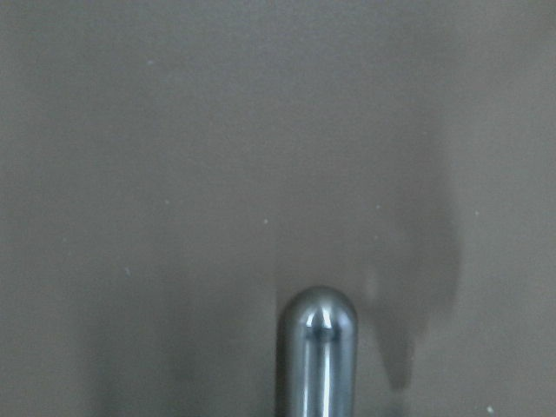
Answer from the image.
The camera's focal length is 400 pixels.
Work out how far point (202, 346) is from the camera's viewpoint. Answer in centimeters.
It's 15.0 centimeters away.
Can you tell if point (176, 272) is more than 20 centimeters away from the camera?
no
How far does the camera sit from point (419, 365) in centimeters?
Estimated at 15.8 centimeters.
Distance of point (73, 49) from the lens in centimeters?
12.4 centimeters or so.
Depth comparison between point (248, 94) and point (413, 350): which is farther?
The farther one is point (413, 350).
